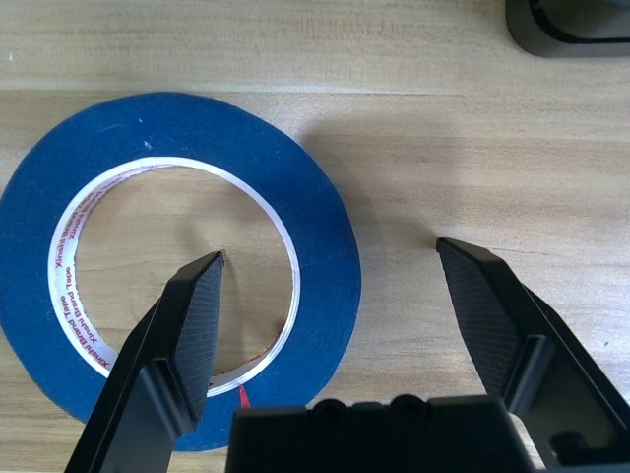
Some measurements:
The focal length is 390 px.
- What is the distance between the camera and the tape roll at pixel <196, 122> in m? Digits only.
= 0.131
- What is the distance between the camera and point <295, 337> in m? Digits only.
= 0.142
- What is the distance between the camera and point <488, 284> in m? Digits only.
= 0.097
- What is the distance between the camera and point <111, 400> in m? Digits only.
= 0.072
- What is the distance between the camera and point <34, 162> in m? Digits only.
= 0.133
